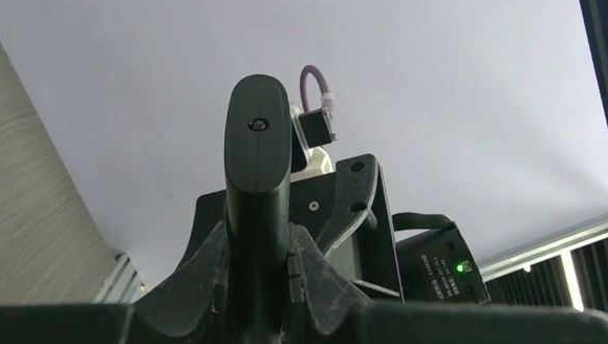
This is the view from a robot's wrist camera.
Q1. Could you tell me how far apart the spot at <360, 17> and the spot at <361, 38> really are? Tell me briefly.
A1. Close to 3.4 cm.

Q2. How far from the camera would you say the spot at <569, 30> is? Tell me briefly.
A2. Around 82.7 cm.

Q3. How far from the camera would you say the spot at <360, 17> is? Answer in a sentence.
A3. It's about 77.4 cm away.

Q4. How much distance separates the camera from the spot at <361, 38>? Tell me briefly.
A4. Approximately 78.3 cm.

